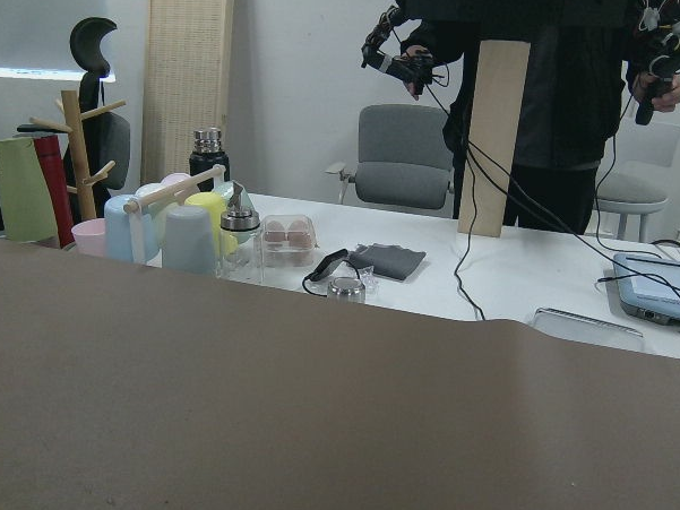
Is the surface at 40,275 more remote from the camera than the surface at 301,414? yep
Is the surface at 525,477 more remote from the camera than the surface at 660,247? nope
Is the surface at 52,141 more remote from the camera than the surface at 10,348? yep
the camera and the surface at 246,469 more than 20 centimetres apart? yep
